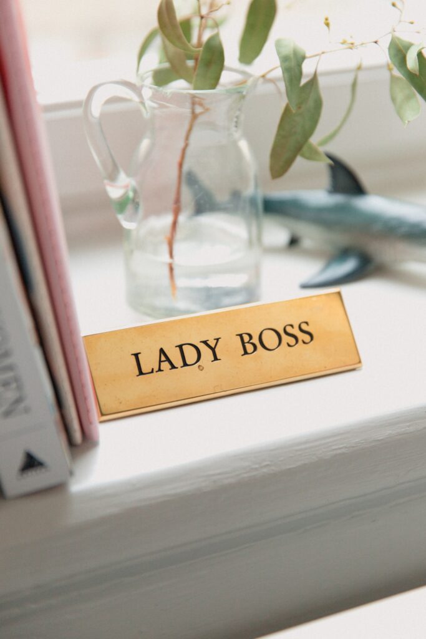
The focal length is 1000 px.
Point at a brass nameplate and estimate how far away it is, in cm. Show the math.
Position in the image: (219, 352)
Edges: (93, 377), (350, 329)
Size in pixels = √((350 − 93)² + (377 − 329)²) = 261 px
Real size ≈ 15.3 cm
Depth = focal length × real size ÷ size in pixels = 1000 × 15.3 ÷ 261 = 58.6 cm
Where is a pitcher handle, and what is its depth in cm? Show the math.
Position in the image: (105, 154)
Edges: (101, 83), (125, 228)
Size in pixels = √((125 − 101)² + (228 − 83)²) = 147 px
Real size ≈ 8.8 cm
Depth = focal length × real size ÷ size in pixels = 1000 × 8.8 ÷ 147 = 59.9 cm
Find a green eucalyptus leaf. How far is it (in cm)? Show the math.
Position in the image: (295, 128)
Edges: (272, 176), (315, 73)
Size in pixels = √((315 − 272)² + (176 − 73)²) = 112 px
Real size ≈ 6.4 cm
Depth = focal length × real size ÷ size in pixels = 1000 × 6.4 ÷ 112 = 57.1 cm
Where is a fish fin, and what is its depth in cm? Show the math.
Position in the image: (342, 269)
Edges: (300, 286), (370, 258)
Size in pixels = √((370 − 300)² + (286 − 258)²) = 75 px
Real size ≈ 5.3 cm
Depth = focal length × real size ÷ size in pixels = 1000 × 5.3 ÷ 75 = 70.7 cm
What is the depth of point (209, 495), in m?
0.54
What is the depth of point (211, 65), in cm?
57.8
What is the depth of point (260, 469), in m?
0.55
